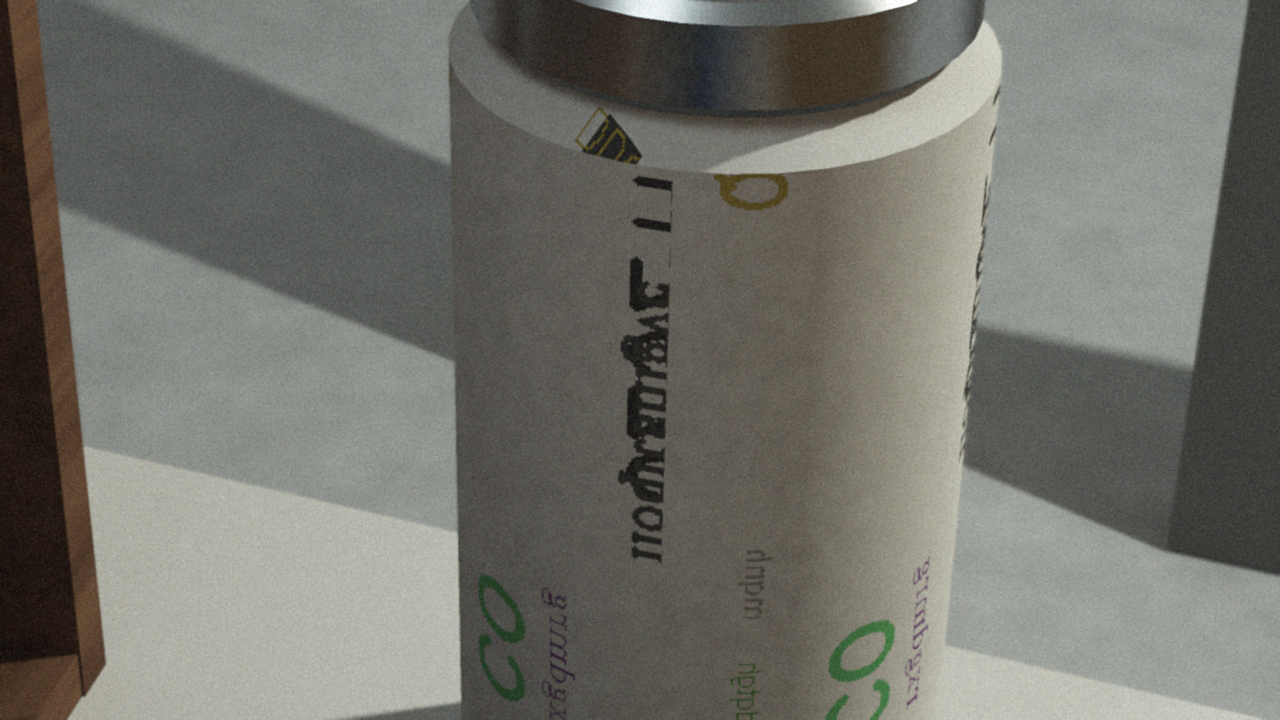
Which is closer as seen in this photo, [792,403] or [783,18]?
[783,18]

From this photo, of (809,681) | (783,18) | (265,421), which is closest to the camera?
(783,18)

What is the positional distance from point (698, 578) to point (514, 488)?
0.091ft

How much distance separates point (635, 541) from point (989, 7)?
7.273ft

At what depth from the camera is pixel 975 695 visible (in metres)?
0.455

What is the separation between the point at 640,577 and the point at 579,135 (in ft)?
0.207

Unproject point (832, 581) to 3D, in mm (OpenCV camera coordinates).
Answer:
(26, 29, 364)

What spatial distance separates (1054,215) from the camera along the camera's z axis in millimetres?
2189

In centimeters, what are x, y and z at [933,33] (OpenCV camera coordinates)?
(3.6, -4.0, 33.2)

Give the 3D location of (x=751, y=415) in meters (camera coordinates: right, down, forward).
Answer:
(0.014, 0.007, 0.346)

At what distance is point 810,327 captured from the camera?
0.341m

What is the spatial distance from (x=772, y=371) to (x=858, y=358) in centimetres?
1.2

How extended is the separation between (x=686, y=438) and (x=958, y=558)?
1.463 m

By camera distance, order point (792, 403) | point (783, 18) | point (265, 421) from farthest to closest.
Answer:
1. point (265, 421)
2. point (792, 403)
3. point (783, 18)

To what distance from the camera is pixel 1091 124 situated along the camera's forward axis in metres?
2.326

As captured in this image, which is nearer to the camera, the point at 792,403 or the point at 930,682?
the point at 792,403

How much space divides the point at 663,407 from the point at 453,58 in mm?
52

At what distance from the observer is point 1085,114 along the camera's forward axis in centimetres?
234.2

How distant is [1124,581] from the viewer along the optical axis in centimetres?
177.4

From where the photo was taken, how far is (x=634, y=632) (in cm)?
36.6

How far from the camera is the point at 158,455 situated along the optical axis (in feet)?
6.151

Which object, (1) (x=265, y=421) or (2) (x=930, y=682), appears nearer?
(2) (x=930, y=682)

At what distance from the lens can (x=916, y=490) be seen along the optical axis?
0.366 meters
